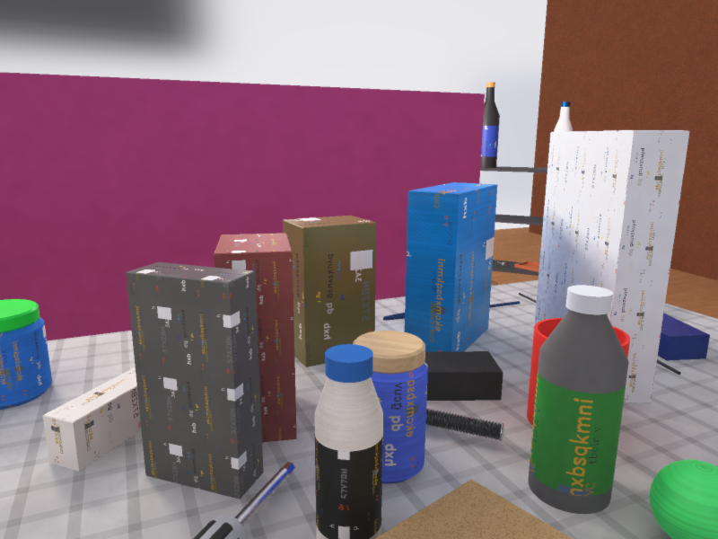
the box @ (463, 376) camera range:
22.1 inches
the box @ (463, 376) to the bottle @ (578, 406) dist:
7.4 inches
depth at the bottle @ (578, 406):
14.9 inches
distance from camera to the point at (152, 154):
41.2 inches
